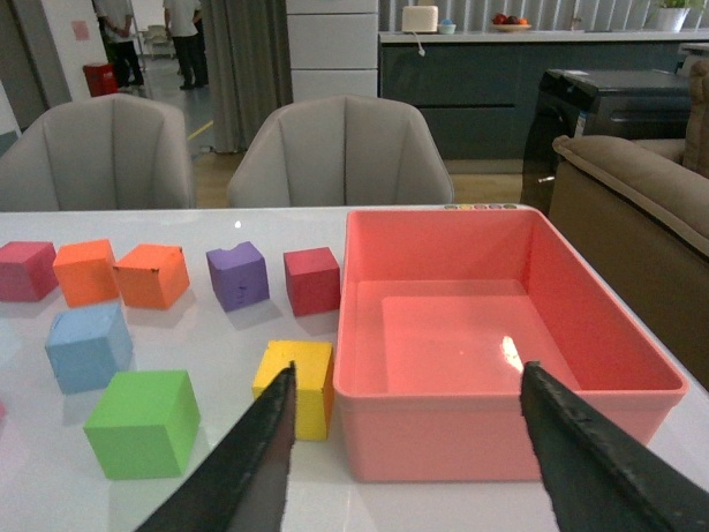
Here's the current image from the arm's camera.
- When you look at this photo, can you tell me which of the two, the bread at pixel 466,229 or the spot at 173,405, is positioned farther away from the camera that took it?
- Not in the image
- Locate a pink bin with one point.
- 490,337
